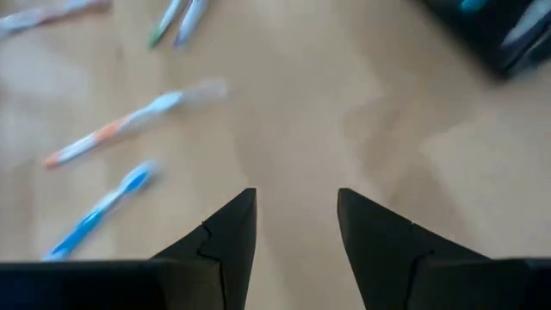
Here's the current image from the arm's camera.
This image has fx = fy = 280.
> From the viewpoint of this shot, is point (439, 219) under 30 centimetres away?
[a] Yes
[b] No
a
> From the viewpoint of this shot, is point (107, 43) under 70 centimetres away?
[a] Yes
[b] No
a
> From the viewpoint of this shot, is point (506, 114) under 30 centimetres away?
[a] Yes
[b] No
a
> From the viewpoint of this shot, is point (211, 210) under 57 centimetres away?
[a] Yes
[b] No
a
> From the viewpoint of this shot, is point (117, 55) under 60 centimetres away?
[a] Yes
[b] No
a
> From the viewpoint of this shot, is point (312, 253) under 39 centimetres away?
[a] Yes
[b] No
a
